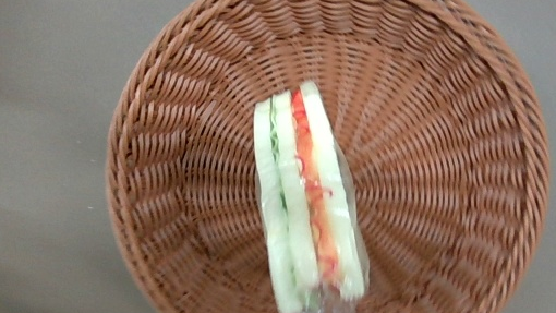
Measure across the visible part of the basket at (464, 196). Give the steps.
Physical size ≈ 29.2 cm
Opposite edges: (161, 312), (496, 33)
Size in the image = √((496 - 161)² + (312 - 33)²) = 436 px
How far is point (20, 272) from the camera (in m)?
0.35
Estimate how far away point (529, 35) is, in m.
0.31
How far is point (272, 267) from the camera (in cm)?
23.1
